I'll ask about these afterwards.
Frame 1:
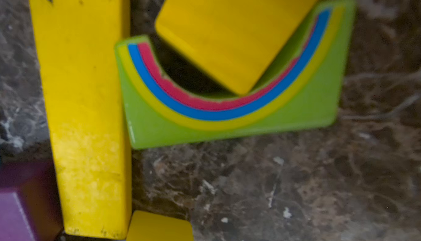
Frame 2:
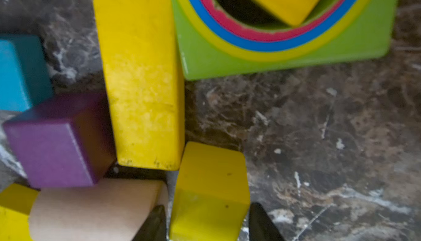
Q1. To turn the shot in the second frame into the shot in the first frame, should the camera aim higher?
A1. yes

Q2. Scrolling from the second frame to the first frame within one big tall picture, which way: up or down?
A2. up

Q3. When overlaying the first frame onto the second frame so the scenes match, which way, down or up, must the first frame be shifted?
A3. up

